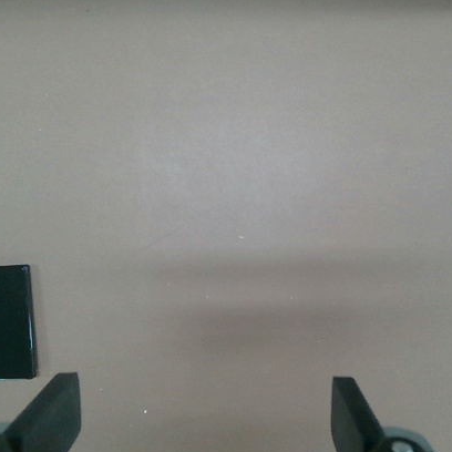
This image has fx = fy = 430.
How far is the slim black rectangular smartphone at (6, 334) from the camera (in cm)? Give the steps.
Physical size ≈ 15.4 cm
Opposite edges: (2, 266), (10, 378)
Apparent size = √((10 - 2)² + (378 - 266)²) = 112 px
Depth = focal length × physical size / apparent size = 430 × 15.4 / 112 = 59.1 cm
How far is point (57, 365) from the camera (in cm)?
59.1
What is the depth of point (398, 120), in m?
0.567
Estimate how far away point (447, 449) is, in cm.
59.2
